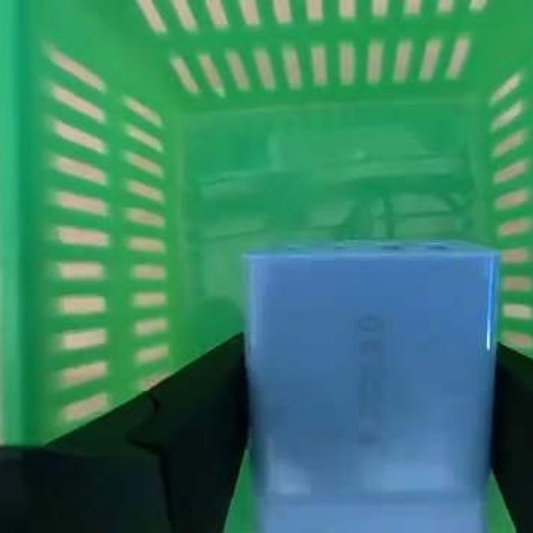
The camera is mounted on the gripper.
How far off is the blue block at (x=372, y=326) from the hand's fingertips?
1.2 inches
